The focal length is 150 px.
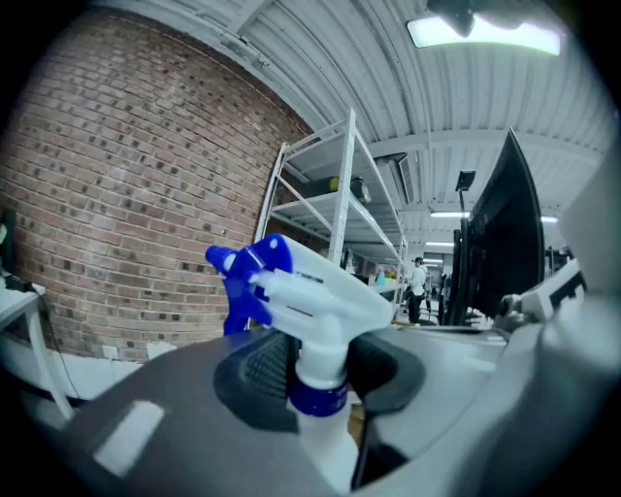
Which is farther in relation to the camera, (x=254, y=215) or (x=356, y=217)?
(x=254, y=215)

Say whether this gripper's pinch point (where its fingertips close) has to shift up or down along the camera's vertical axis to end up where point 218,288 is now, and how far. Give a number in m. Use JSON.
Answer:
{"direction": "down", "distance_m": 0.186}

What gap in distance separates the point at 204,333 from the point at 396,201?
3864 millimetres

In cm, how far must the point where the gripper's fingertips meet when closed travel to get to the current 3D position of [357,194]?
66.6

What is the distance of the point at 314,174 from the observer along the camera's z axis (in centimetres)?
109.9

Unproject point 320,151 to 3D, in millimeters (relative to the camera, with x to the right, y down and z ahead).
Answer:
(58, -638, 863)

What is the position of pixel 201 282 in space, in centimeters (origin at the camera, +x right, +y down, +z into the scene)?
(-61.6, 19.3, 69.3)

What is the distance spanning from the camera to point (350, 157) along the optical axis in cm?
61.5

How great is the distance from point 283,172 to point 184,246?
0.818 metres

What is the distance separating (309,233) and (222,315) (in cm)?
88.9

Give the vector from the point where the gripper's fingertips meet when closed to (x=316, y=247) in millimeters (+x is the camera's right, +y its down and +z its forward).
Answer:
(37, -66, 1207)

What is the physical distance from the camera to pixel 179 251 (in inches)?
23.81

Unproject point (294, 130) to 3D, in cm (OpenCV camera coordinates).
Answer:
(-15.9, -108.2, 112.4)

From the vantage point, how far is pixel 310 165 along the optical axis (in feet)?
3.316

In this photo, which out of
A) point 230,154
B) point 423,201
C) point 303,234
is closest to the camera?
point 230,154

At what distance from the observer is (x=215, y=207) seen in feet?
2.426

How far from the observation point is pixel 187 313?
2.051 ft

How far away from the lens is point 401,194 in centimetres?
276.3

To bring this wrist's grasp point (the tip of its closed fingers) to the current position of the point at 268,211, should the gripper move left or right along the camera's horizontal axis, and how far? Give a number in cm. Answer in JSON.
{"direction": "left", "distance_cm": 30.3}

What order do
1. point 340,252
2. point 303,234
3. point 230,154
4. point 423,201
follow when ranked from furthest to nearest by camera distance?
point 423,201, point 303,234, point 230,154, point 340,252

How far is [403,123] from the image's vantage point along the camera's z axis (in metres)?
1.382

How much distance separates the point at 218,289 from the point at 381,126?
254.3cm

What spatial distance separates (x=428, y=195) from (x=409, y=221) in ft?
2.782

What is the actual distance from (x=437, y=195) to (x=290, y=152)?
321.0 centimetres

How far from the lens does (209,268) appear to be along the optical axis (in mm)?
727

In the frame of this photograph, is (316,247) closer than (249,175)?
No

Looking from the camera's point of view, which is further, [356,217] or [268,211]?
[268,211]
